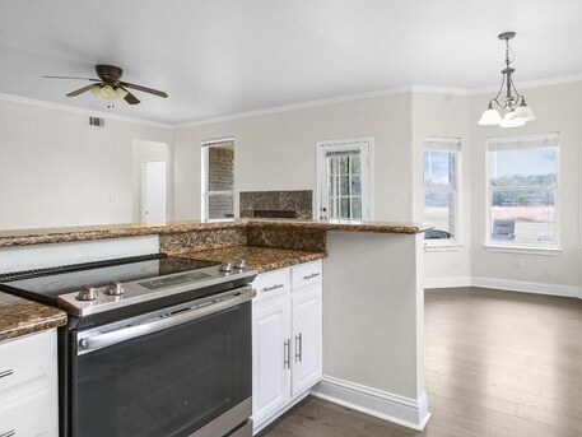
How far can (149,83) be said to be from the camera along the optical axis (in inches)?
186

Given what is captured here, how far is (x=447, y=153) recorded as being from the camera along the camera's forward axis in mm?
4832

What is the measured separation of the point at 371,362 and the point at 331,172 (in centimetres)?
360

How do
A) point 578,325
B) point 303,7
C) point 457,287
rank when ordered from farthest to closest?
point 457,287
point 578,325
point 303,7

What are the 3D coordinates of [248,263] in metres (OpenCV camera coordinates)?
(-0.20, 0.21, 1.86)

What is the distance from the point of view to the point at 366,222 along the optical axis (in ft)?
7.09

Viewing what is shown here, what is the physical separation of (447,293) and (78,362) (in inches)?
173

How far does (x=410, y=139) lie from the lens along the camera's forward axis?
15.1 feet

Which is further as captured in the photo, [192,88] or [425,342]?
[192,88]

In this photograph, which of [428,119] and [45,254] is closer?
[45,254]

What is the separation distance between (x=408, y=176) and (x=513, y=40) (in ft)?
6.16

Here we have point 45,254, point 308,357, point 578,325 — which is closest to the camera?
point 45,254

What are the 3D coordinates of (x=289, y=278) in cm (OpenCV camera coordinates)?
(0, 31, 201)

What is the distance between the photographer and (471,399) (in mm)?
2044

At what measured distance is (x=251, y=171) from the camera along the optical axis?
6.14 metres

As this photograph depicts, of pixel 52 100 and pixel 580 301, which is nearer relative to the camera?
pixel 580 301

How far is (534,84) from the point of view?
169 inches

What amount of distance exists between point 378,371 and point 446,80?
12.1ft

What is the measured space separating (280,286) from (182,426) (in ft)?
3.60

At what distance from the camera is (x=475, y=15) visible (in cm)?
276

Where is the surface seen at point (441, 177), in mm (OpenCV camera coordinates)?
(2026, -548, 4869)

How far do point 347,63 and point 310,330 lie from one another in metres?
2.88

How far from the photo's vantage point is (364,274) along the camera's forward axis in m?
2.08
